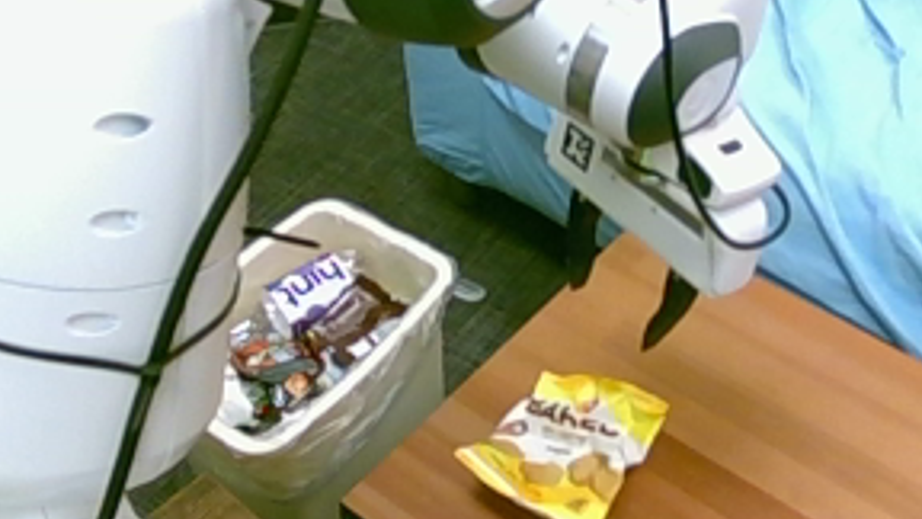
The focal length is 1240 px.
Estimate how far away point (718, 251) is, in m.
0.872
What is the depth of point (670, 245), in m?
0.916
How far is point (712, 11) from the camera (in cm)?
76.6
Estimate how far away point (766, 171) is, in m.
0.861
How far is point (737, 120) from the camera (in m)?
0.880
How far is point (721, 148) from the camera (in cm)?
85.6
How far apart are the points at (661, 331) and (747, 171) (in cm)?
17.4
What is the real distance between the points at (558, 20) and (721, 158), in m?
0.166
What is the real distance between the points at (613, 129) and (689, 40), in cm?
7.2
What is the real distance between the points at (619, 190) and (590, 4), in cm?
21.4
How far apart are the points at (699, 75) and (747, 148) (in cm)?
12.9
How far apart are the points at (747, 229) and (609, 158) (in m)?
0.130
